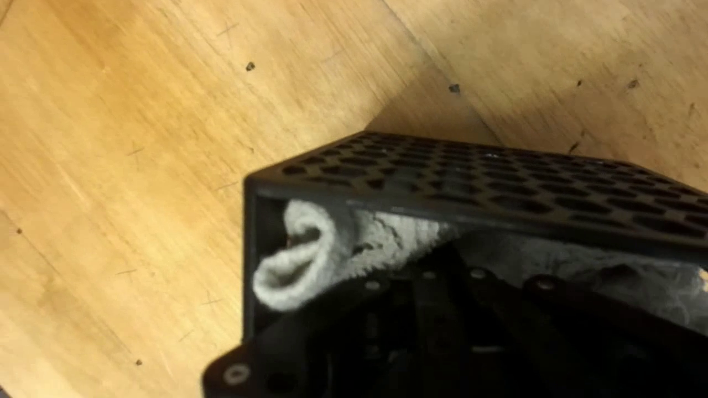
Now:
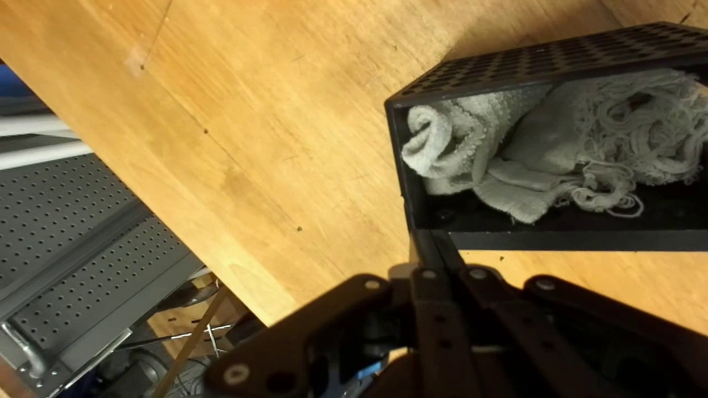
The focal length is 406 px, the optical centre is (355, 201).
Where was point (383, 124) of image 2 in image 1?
[240, 238]
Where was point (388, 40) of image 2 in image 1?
[243, 140]
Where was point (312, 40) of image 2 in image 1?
[152, 132]
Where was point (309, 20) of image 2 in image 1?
[148, 108]
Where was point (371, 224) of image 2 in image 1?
hidden
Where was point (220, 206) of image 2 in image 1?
[37, 327]
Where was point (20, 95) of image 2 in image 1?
out of view
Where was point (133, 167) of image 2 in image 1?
out of view
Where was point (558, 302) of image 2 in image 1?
on the gripper
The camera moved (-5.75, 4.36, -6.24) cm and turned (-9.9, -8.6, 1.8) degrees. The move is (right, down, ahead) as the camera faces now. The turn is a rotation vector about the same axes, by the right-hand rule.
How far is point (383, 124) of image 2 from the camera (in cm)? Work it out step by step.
In image 1: (240, 238)
Lens distortion: small
With the camera's turn undone = (240, 238) rotated by (9.9, 8.6, -1.8) degrees = (304, 170)
Shift in x = 304 - 383 = -79 px
Pixels from centre = 304 - 355 = -51 px
Depth = (focal length * move right - pixels from centre * move ahead) / shift = (406 * (-5.75) - (-51) * (-6.24)) / (-79) = (-2334.5 - 318.24) / (-79) = -2652.74 / (-79) = 33.6 cm
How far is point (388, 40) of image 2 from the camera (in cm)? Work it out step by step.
In image 1: (243, 140)
Lens distortion: small
With the camera's turn undone = (243, 140) rotated by (9.9, 8.6, -1.8) degrees = (300, 71)
Shift in x = 300 - 388 = -88 px
Pixels from centre = 300 - 355 = -55 px
Depth = (focal length * move right - pixels from centre * move ahead) / shift = (406 * (-5.75) - (-55) * (-6.24)) / (-88) = (-2334.5 - 343.2) / (-88) = -2677.7 / (-88) = 30.4 cm
